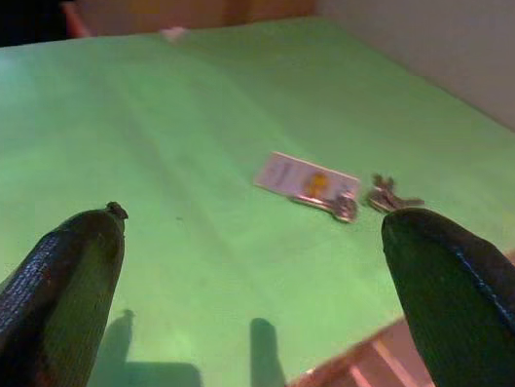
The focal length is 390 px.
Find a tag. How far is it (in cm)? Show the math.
Pixel: (287, 175)
Opposite edges: (262, 168), (354, 197)
Size in pixels = sqrt((354 - 262)^2 + (197 - 168)^2) = 96 px
Actual size ≈ 9.0 cm
Distance = focal length * actual size / size in pixels = 390 * 9.0 / 96 = 36.6 cm
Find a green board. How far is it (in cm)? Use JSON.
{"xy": [32, 135], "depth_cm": 37.6}
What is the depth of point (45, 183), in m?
0.334
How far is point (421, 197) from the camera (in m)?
0.375
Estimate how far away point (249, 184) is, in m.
0.362
